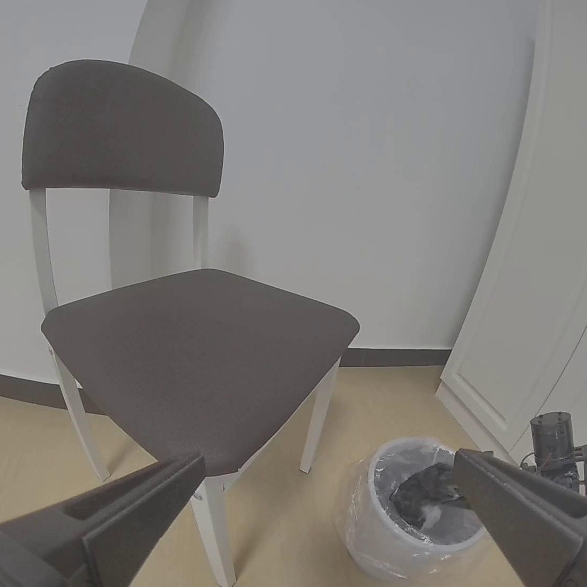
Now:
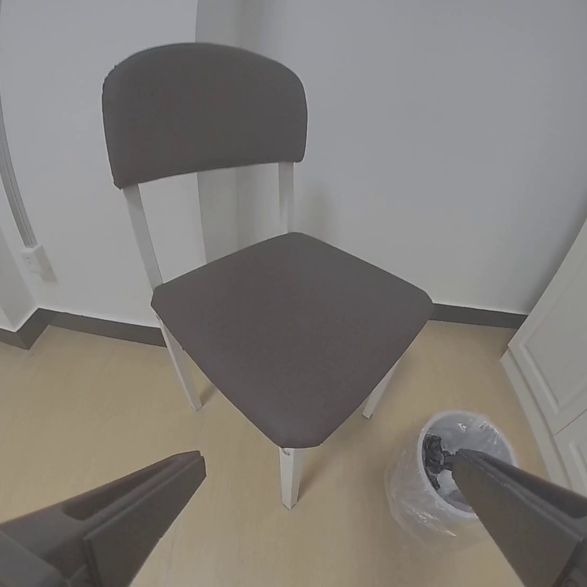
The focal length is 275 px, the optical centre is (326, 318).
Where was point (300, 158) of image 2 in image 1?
[215, 193]
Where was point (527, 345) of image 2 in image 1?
[459, 372]
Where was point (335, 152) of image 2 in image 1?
[251, 198]
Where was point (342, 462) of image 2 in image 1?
[284, 526]
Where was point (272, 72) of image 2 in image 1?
[193, 104]
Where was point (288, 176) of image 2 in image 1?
[203, 212]
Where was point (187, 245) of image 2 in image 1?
[93, 278]
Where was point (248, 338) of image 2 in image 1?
[147, 354]
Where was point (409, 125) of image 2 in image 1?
[321, 172]
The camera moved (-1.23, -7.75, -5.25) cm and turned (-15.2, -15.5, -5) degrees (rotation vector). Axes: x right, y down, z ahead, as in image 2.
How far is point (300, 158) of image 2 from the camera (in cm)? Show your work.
Same point in image 1: (215, 193)
Lens distortion: too large to triangulate
Estimated depth ≈ 53.1 cm
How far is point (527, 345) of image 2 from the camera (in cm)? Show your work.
Same point in image 1: (459, 372)
Lens distortion: too large to triangulate
Estimated depth ≈ 85.4 cm
